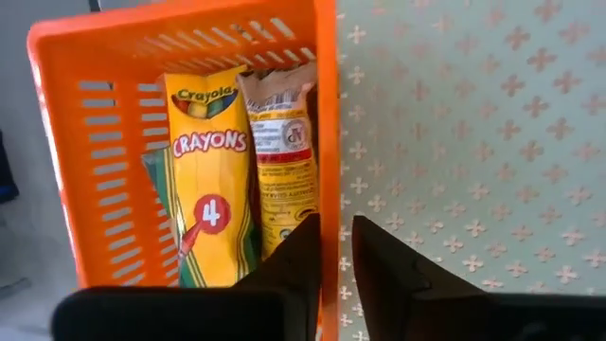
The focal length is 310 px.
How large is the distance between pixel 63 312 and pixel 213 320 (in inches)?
0.71

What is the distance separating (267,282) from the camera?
0.06 m

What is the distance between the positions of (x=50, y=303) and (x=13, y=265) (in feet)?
1.28

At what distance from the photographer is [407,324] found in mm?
60

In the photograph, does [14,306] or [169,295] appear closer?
[169,295]

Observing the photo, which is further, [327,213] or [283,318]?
[327,213]

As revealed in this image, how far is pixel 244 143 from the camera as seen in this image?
0.15 m

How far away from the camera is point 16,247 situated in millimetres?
2101

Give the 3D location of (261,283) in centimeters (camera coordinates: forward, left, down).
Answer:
(6.1, 0.9, 2.2)

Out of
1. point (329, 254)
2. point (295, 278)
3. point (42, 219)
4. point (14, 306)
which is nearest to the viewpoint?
point (295, 278)

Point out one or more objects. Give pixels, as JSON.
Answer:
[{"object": "tan printed packet", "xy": [282, 151]}, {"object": "small orange slotted plastic basket", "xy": [113, 142]}]

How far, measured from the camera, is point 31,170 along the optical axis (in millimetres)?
1762

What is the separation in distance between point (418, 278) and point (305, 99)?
0.304ft

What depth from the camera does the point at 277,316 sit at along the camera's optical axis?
0.119 feet

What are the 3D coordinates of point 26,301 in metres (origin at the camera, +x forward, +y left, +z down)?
(2.227, 2.045, 0.940)

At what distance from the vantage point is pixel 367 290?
0.281ft

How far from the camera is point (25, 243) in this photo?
2057mm

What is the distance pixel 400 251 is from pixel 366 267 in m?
0.01
